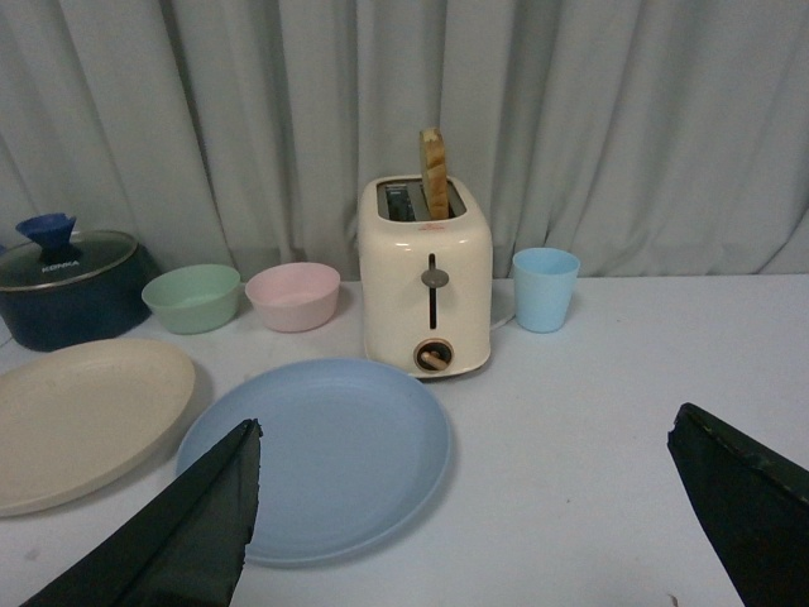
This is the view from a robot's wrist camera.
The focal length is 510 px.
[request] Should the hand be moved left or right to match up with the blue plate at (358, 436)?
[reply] left
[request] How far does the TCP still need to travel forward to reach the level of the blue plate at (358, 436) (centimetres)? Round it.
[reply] 26
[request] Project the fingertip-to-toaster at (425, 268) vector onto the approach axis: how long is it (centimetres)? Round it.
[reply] 34
